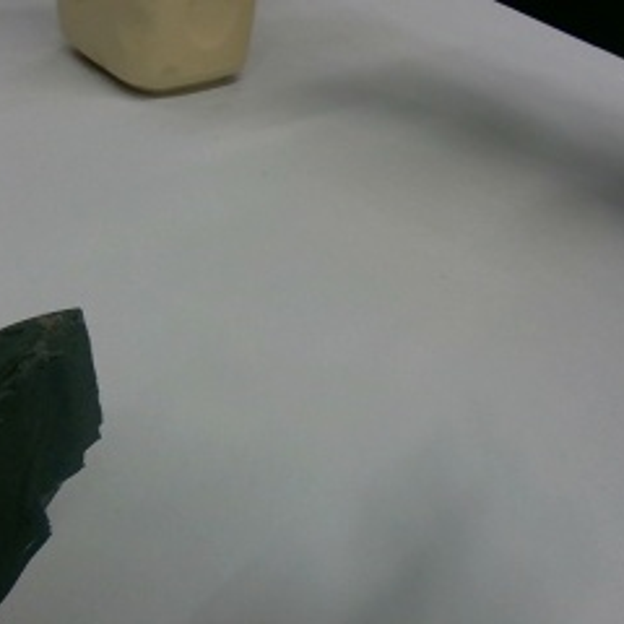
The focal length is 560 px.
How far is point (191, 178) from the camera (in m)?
0.244
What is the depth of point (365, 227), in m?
0.246
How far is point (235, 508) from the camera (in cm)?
14.4
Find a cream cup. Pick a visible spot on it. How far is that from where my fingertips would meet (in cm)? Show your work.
Where the fingertips would meet: pixel (368, 344), depth ~ 11.2 cm
Cream cup: pixel (154, 40), depth ~ 26.4 cm
Forward = object depth - fingertip depth = 26.4 - 11.2 = 15.2 cm
Right of the fingertips ~ -8.6 cm
Down from the fingertips ~ -13.4 cm
Distance = sqrt(forward**2 + right**2 + down**2) = sqrt(15.2**2 + (-8.6)**2 + (-13.4)**2) = 22.0 cm
